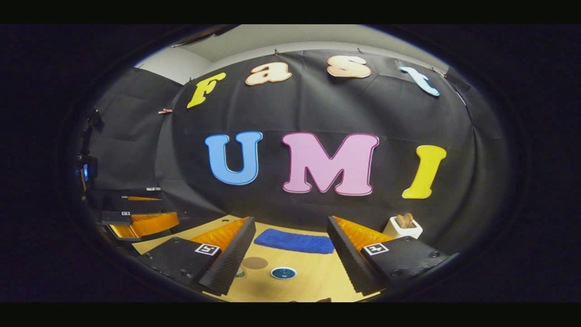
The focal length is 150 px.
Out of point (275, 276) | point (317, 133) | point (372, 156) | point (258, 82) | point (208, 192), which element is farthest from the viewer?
point (208, 192)

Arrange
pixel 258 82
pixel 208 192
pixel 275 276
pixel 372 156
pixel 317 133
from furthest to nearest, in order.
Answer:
1. pixel 208 192
2. pixel 258 82
3. pixel 317 133
4. pixel 372 156
5. pixel 275 276

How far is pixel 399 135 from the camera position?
51.5cm

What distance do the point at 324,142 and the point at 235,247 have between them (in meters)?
0.60

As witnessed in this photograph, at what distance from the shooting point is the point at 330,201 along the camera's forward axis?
2.030 feet

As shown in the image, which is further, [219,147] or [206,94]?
[206,94]

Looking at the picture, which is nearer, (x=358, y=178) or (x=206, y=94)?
(x=358, y=178)

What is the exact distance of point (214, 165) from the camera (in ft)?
2.46

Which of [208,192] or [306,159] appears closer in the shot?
[306,159]

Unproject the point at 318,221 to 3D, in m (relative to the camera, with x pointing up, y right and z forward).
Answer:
(-0.303, 0.131, 0.653)

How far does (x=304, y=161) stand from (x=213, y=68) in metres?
1.32

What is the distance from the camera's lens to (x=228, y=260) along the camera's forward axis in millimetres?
67

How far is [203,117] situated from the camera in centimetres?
80.0

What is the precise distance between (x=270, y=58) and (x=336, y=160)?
0.85 metres

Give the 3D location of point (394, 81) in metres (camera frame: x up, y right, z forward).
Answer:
(0.524, 0.551, 0.493)

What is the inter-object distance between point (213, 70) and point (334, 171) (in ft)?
4.18

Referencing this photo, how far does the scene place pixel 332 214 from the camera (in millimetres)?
626

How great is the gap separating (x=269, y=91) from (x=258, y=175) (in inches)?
20.32

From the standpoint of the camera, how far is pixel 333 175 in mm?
601

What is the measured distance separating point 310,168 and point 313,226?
0.34 m

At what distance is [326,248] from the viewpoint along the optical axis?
58.9cm

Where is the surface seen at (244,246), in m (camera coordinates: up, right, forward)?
(-0.078, -0.040, 0.103)

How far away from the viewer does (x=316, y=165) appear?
620mm
